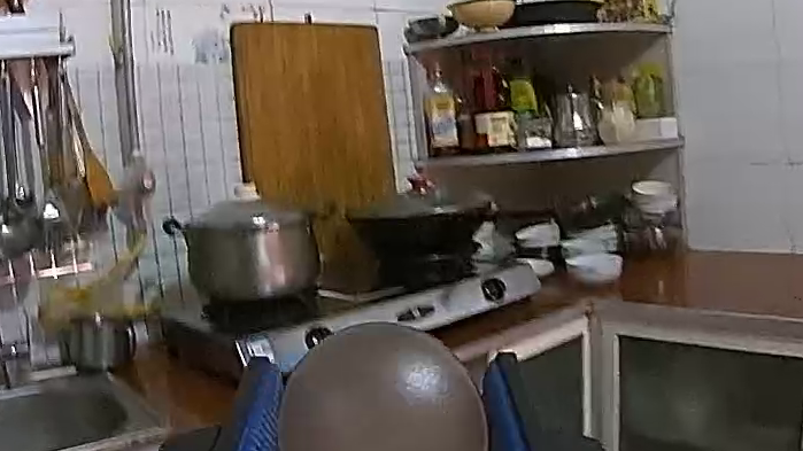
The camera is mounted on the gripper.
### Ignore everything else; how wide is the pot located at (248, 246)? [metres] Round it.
Approximately 0.24 m

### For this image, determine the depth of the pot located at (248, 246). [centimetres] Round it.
Approximately 121 cm

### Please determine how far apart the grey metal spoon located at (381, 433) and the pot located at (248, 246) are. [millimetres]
Approximately 1121 mm

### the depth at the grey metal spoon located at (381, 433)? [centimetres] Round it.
Approximately 11 cm

